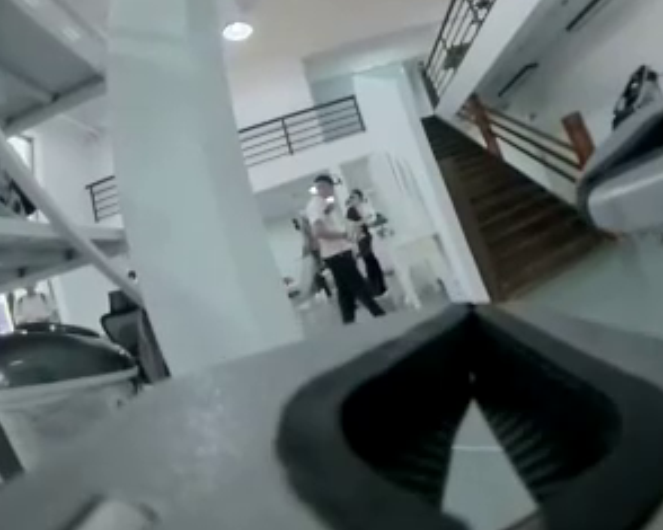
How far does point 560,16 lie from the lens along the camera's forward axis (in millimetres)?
2309

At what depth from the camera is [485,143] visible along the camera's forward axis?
373.4 centimetres

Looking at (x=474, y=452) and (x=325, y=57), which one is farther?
(x=325, y=57)

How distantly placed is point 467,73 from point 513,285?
273.9 cm

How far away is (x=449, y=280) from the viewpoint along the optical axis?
290.8 cm

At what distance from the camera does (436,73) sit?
4.580 meters

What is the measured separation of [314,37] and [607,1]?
14.081 feet

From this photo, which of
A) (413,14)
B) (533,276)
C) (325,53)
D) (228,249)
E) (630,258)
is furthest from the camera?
(325,53)

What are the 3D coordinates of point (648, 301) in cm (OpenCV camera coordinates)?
(167.2, 35.3, 143.7)

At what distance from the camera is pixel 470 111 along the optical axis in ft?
12.793

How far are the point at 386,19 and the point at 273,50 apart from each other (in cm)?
190.1

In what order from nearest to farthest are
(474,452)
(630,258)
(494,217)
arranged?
(474,452), (630,258), (494,217)

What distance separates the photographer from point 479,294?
2531mm

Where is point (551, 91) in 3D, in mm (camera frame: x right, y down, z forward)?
(2584, -1991, 3135)

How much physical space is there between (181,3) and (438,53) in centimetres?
485.1

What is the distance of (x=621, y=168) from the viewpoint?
11.6 cm

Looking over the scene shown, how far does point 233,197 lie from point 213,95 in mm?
250

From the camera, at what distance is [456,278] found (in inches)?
106.74

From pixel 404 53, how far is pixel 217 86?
517.1cm

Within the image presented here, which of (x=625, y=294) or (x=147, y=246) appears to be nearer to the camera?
(x=147, y=246)

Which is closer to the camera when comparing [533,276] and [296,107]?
[533,276]

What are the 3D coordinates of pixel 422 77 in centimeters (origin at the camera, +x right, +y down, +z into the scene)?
(135.1, -298.2, 482.6)

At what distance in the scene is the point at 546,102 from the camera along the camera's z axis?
10.781 feet
